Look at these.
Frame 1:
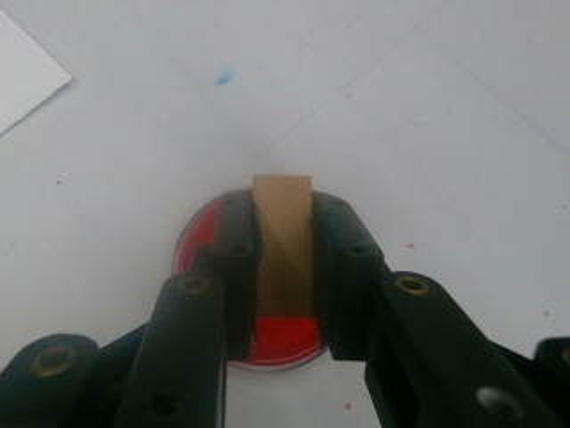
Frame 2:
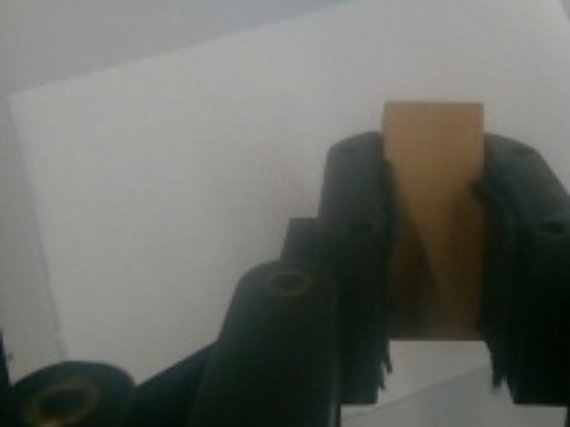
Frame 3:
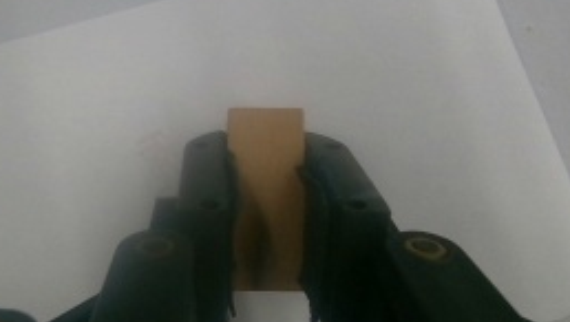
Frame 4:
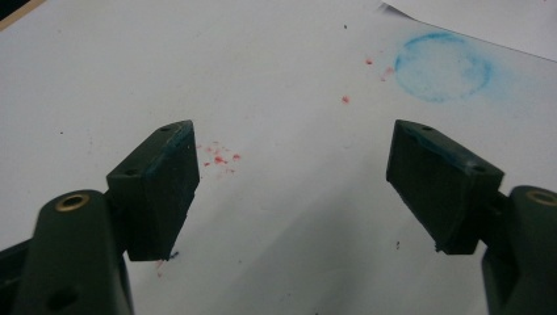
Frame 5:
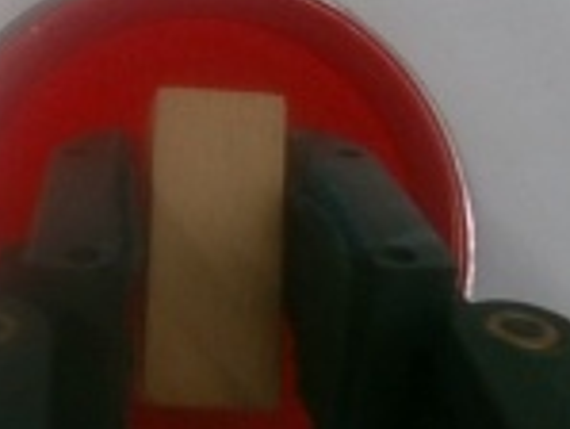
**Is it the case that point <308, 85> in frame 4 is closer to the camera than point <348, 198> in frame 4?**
No

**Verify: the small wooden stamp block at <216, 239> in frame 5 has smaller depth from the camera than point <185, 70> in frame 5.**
Yes

